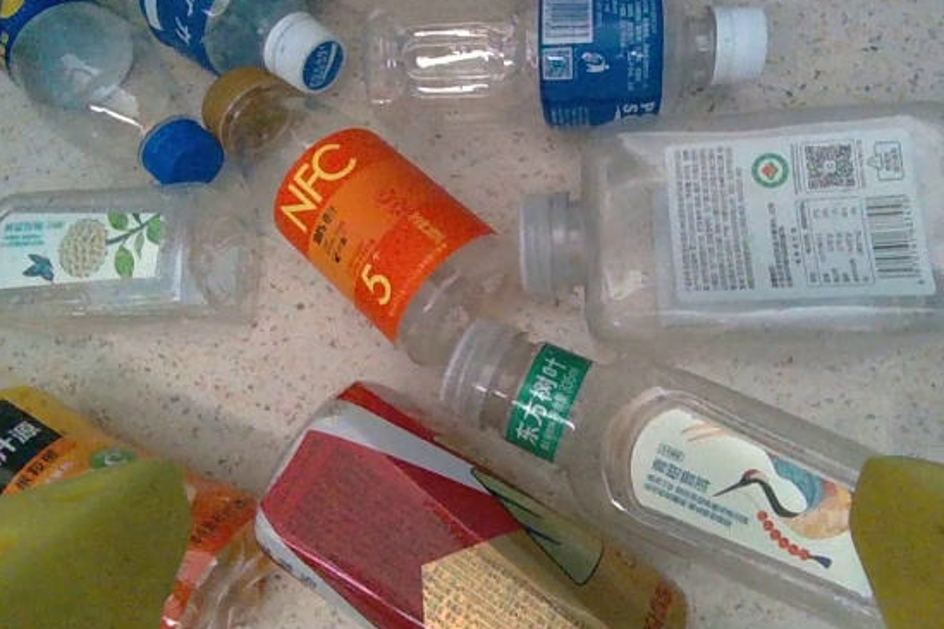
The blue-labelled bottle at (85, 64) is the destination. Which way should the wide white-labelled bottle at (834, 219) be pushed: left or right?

Left.

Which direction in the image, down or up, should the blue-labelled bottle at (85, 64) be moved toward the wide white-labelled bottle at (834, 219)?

Down.

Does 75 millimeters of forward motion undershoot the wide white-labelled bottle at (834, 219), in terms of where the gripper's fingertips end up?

Yes.

